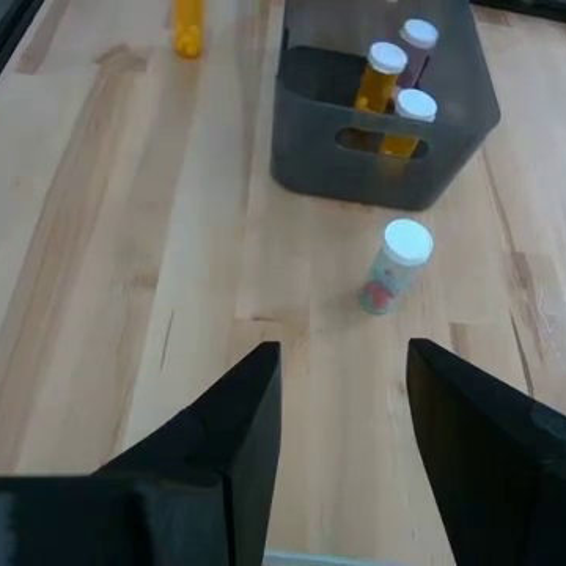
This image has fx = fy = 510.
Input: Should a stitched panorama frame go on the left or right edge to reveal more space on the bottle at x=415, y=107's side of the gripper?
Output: right
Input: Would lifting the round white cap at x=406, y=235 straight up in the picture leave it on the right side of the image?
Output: yes
